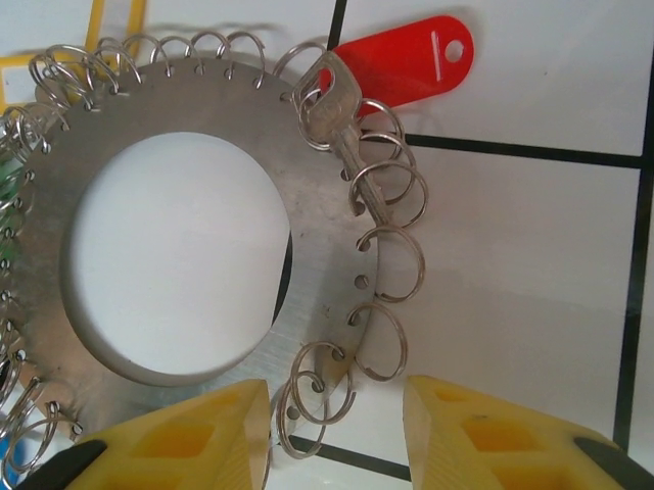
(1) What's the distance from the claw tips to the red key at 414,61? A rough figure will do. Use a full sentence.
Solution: The separation between the fingertips and the red key at 414,61 measures 10 centimeters.
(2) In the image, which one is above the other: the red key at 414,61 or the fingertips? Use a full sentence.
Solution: The red key at 414,61 appears above the fingertips in the image.
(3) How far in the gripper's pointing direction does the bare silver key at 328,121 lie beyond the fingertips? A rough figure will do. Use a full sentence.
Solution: For the fingertips to be even with the bare silver key at 328,121, the arm must advance 7 centimeters.
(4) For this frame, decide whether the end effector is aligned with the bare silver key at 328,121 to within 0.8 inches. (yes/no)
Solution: no
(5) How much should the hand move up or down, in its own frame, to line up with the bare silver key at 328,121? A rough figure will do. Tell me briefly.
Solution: You'd move 5 centimeters up.
